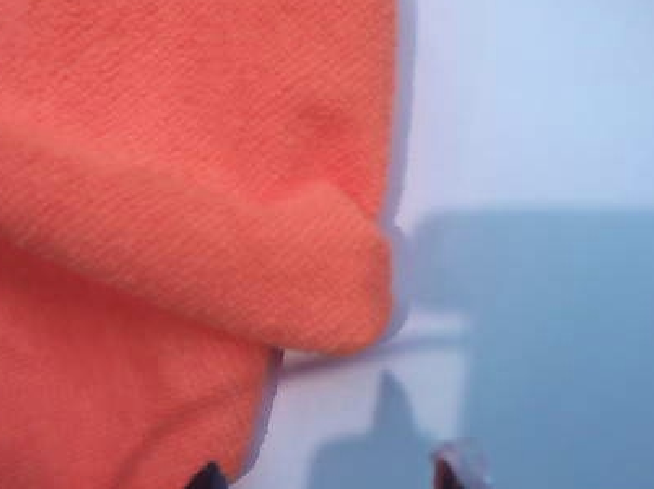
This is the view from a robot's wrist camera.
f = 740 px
The camera sees the cloth @ (114, 174) at a depth of 6.3 inches.
The camera is separated from the spot at (210, 254) by 6.3 inches.
The camera sees the spot at (462, 382) at a depth of 7.3 inches.
The distance separating the cloth @ (114, 174) and the spot at (391, 322) is roughly 3.0 inches.
